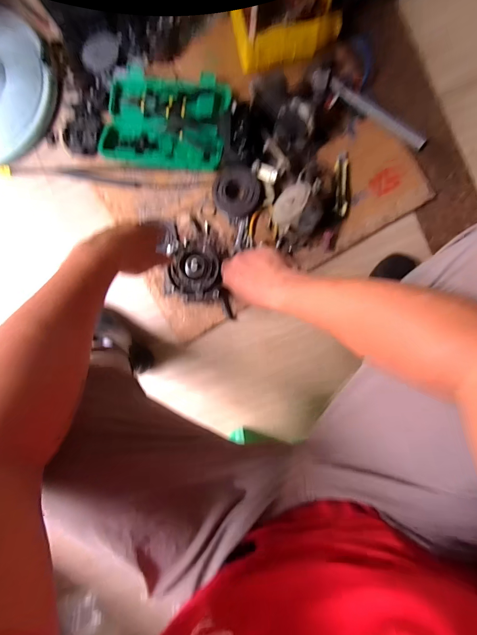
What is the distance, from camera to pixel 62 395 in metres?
0.275

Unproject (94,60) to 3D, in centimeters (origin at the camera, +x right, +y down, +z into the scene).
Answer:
(-36.6, -65.3, 78.6)

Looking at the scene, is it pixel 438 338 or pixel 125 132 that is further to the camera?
pixel 125 132

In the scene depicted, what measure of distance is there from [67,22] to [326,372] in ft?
3.468

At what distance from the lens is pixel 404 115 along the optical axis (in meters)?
0.742

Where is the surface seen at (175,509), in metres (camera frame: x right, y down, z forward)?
(-0.073, 0.222, 0.359)

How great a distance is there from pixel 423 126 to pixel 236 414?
0.831 m

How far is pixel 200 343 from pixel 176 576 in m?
0.487

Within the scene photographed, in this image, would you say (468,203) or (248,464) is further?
(468,203)

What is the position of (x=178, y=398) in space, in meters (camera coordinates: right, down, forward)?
(-0.155, 0.209, 0.800)

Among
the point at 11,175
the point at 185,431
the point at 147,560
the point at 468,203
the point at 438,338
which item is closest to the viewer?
the point at 438,338

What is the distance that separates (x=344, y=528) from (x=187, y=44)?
1018 mm

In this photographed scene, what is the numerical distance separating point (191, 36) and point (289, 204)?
50.0 centimetres

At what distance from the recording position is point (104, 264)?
0.342m

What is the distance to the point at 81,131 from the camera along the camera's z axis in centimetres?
78.3

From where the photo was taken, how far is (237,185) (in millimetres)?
724

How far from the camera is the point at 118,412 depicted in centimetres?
35.5

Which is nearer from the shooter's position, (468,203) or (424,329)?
(424,329)

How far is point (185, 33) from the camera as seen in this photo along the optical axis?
2.456 feet

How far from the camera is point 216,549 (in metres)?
0.367

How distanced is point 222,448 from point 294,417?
1.394 feet

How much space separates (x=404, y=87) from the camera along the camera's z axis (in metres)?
0.737

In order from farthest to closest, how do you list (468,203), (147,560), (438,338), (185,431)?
(468,203) → (185,431) → (147,560) → (438,338)
